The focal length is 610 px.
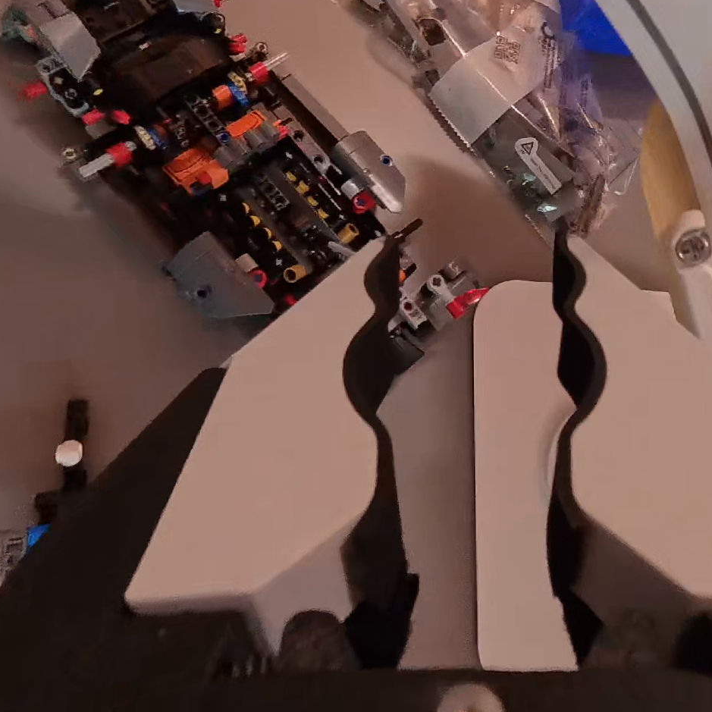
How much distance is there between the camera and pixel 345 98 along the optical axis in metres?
0.356

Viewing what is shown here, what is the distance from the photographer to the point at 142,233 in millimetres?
330

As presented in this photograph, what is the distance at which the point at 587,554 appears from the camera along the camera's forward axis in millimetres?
69

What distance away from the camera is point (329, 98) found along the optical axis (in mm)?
355

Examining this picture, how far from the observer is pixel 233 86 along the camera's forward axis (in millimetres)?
317

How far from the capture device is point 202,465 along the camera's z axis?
83mm

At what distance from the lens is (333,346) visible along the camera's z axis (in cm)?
9.9

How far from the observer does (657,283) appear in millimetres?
374

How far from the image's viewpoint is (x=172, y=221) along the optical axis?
0.321 metres
